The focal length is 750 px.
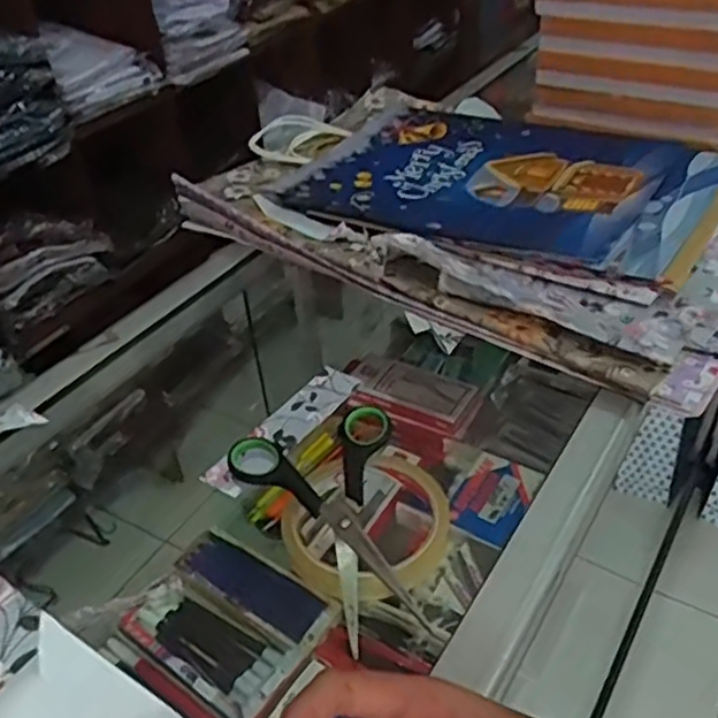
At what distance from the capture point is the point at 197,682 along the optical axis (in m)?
0.56

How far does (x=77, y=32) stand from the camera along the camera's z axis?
1.32 m

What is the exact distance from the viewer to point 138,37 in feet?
4.57

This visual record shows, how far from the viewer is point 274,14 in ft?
5.20

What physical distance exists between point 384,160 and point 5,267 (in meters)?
0.83

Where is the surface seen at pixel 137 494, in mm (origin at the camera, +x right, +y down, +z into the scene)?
(-515, 315, 1756)

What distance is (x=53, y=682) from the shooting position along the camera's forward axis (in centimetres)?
27.9

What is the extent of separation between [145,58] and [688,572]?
1602 millimetres

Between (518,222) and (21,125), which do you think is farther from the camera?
(21,125)

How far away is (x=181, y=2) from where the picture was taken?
138.2cm

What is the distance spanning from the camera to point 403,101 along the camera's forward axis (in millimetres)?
842

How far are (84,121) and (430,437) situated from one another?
896 millimetres

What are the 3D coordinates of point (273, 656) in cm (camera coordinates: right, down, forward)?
(-6.7, 23.4, 58.9)

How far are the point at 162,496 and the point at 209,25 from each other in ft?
3.35

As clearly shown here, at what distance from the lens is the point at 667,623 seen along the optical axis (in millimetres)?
1550

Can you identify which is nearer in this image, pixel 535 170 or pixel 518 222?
pixel 518 222

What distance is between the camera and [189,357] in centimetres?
170.3

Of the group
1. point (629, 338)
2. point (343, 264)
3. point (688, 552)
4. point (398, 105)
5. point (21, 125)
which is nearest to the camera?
point (629, 338)

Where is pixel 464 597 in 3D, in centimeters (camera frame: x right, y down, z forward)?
(8.5, 19.2, 59.7)

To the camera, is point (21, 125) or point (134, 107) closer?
point (21, 125)

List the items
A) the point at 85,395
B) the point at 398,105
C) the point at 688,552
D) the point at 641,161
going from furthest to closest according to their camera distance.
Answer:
the point at 688,552
the point at 85,395
the point at 398,105
the point at 641,161

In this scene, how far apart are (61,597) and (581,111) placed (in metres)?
1.49

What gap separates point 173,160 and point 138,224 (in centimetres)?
17.0
